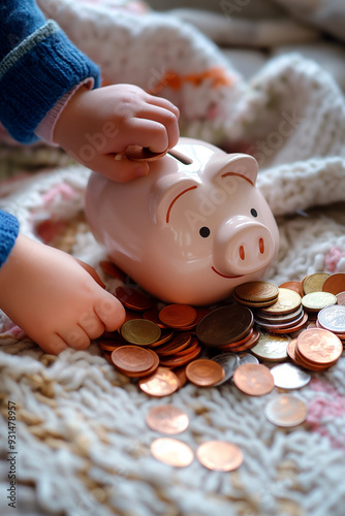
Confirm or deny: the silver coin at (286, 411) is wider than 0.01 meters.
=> Yes.
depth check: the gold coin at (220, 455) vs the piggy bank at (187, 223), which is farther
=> I'd go with the piggy bank.
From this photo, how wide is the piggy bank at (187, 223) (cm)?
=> Around 8.8 centimeters, I'd say.
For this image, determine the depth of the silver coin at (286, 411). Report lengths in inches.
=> Estimated at 15.4 inches.
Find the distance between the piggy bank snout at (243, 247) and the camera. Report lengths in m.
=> Looks like 0.430 meters.
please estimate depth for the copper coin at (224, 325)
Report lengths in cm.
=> I'd estimate 42.8 centimeters.
